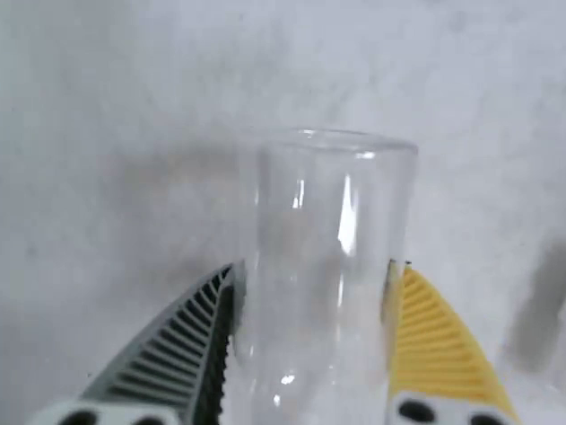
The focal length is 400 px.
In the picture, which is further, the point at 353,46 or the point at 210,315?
the point at 353,46

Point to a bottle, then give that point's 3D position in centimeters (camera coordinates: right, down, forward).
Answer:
[324,230], at (1.4, 0.6, 13.9)

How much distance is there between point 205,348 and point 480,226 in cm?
10.0

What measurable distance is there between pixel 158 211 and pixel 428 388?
3.68 inches

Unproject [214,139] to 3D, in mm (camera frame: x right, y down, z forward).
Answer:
(-23, -24, 135)

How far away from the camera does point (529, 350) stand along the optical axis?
0.464ft

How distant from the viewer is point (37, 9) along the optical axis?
132mm

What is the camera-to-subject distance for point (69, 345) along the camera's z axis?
0.428 feet

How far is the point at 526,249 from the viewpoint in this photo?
14.1 cm

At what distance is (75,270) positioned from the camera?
5.16 inches

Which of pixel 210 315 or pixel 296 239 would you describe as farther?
pixel 296 239

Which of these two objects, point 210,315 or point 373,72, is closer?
point 210,315

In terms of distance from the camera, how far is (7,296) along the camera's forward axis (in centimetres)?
12.9

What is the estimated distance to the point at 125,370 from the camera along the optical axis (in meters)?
0.09

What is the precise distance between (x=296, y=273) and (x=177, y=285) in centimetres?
4.0

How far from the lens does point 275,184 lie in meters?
0.14

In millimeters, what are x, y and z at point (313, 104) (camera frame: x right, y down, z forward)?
(10, -36, 137)

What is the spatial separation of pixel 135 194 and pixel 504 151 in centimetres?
12.6
